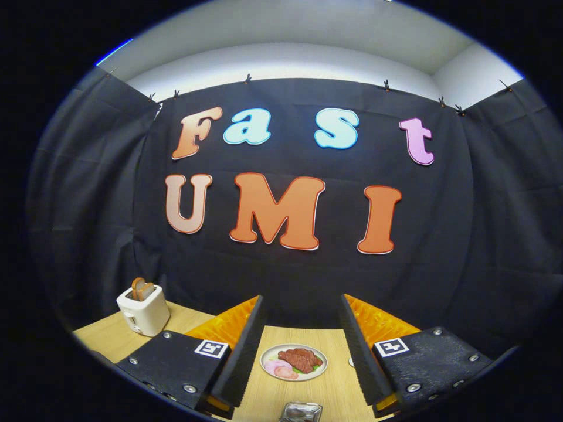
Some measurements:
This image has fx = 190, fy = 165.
| range the surface at (371, 90) to the surface at (354, 126) | 29 cm |
| the surface at (185, 239) rearward offset from the surface at (354, 126) | 15 cm |
| sensor-to-surface at (353, 155) distance | 69 cm |
